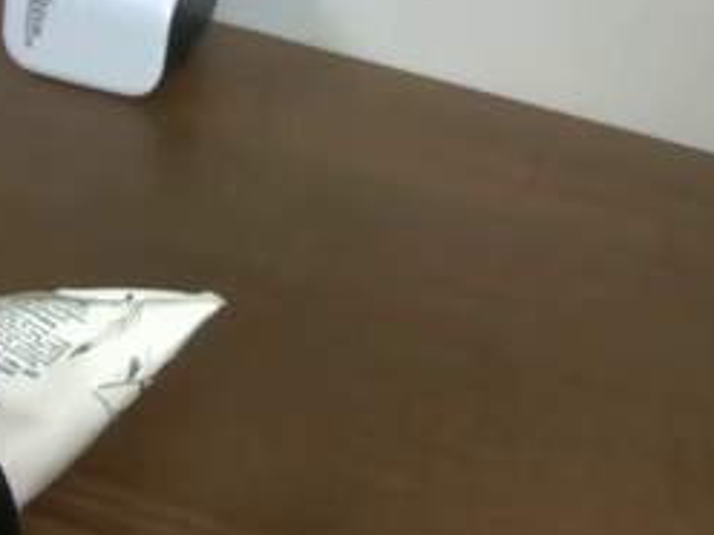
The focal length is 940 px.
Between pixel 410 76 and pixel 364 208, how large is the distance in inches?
7.01

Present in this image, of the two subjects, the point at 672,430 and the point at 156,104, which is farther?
the point at 156,104

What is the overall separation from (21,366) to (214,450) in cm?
7.0

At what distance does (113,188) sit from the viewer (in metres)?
0.45

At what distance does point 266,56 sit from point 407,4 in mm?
98

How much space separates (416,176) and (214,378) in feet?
0.65

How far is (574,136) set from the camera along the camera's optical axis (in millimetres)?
592

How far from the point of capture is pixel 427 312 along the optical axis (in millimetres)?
415

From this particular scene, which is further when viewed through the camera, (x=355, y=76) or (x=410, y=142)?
(x=355, y=76)

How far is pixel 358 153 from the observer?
1.717 feet

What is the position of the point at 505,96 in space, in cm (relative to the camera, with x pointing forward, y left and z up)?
(62.5, -10.2, 11.7)

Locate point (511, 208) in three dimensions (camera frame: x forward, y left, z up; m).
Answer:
(0.504, -0.085, 0.033)

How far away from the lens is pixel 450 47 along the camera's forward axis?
2.018 ft

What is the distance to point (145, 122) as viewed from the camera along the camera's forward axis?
20.05 inches

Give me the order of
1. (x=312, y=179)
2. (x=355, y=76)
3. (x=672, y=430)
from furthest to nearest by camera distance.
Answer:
(x=355, y=76), (x=312, y=179), (x=672, y=430)

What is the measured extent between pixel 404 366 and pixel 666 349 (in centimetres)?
12.9

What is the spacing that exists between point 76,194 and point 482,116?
0.864ft

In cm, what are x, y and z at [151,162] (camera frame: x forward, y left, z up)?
(47.7, 10.1, 5.3)

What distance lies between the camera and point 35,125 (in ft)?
1.61

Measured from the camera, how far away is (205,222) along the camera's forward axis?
1.450 feet

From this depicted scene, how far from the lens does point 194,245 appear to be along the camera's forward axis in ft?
1.40

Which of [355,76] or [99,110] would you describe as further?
[355,76]

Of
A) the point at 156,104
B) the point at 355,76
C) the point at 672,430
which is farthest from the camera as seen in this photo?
the point at 355,76
